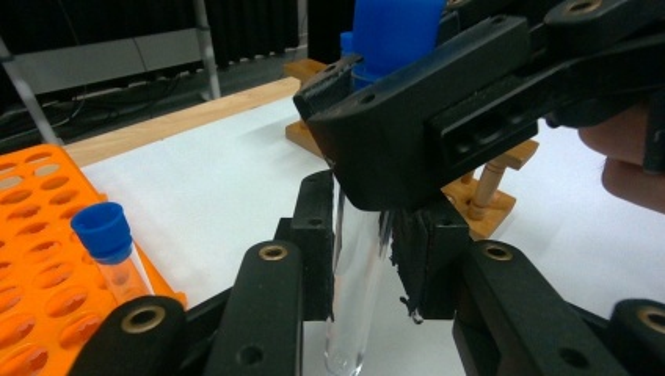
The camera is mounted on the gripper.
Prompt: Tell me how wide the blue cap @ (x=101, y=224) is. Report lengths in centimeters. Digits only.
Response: 1.6

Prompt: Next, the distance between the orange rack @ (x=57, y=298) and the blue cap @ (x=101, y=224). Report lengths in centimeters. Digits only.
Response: 8.5

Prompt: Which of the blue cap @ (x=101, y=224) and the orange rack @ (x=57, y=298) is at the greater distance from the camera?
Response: orange rack

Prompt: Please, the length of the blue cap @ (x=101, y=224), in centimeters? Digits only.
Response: 2.2

